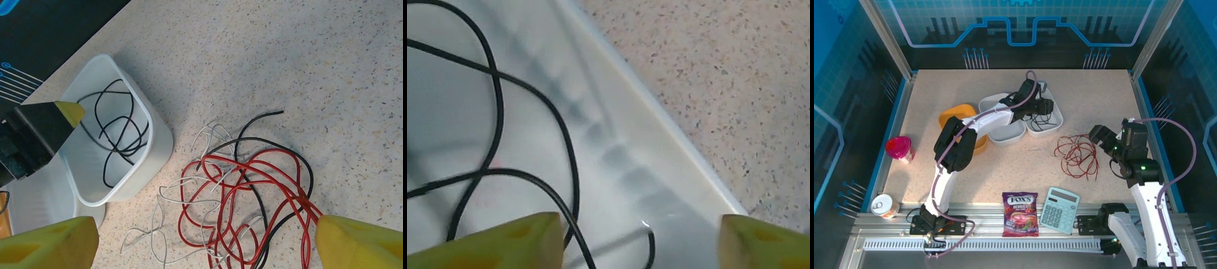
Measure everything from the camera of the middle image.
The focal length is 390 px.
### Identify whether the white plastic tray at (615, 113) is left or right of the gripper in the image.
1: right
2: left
2

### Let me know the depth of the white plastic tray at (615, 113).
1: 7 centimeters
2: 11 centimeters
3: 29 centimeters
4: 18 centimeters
4

